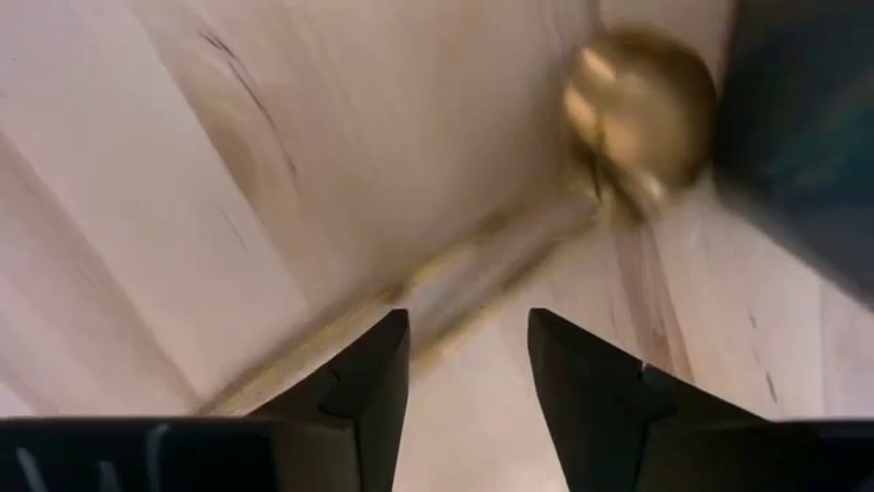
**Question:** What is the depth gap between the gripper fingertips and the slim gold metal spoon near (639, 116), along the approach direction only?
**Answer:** 0.5 in.

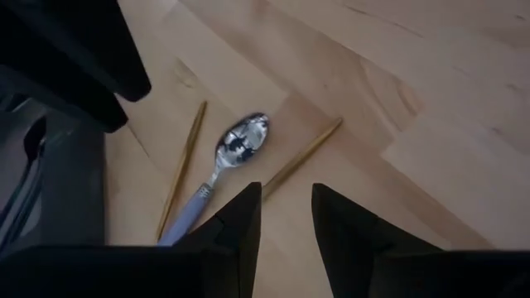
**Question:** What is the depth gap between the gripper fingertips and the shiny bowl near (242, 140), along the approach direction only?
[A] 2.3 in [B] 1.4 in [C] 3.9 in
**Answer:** C

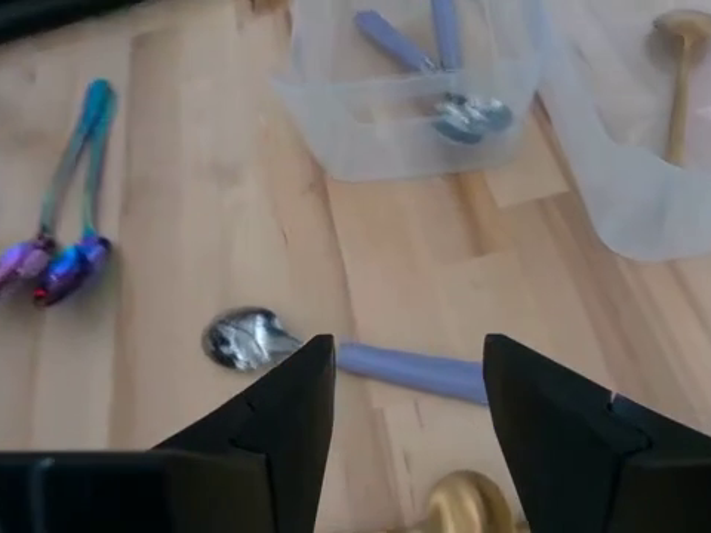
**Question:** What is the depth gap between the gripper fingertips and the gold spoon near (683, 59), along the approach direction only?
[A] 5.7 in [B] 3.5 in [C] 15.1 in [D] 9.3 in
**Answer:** D

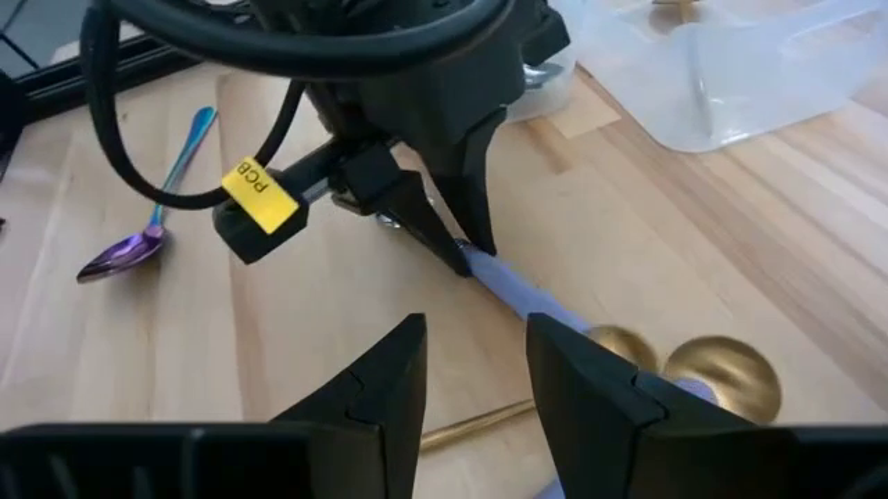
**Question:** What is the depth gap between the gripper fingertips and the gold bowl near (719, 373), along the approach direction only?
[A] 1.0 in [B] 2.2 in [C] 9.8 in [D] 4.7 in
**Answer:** B

